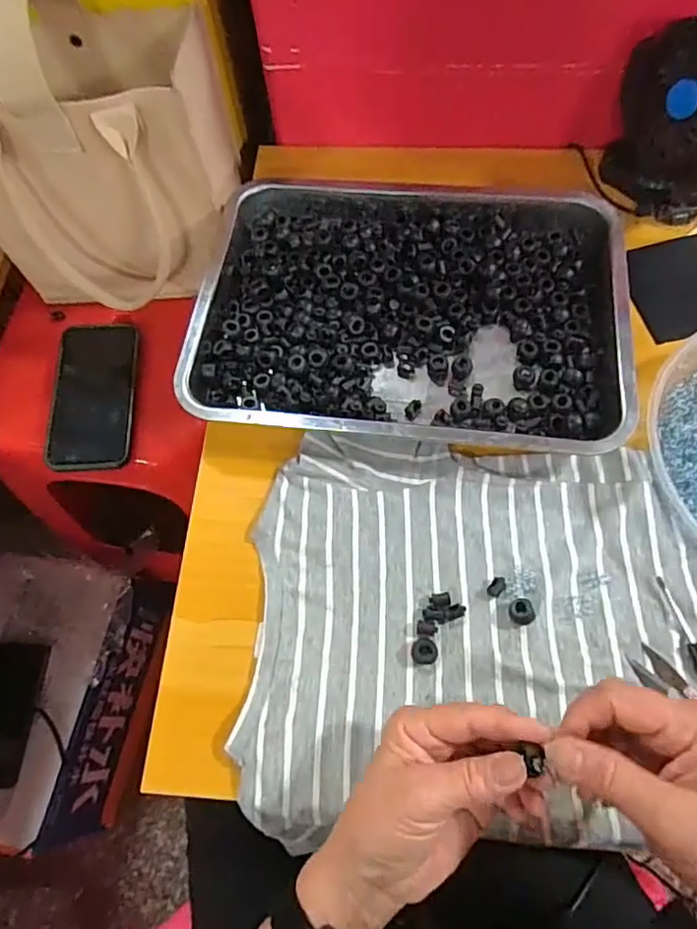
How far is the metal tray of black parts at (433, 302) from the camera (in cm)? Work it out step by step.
Edge pixels: (192, 308), (632, 328)
Real size ≈ 37.0 cm
Apparent size = √((632 - 192)² + (328 - 308)²) = 440 px
Focal length ≈ 580 px
Distance from the camera = focal length × real size / apparent size = 580 × 37.0 / 440 = 48.8 cm
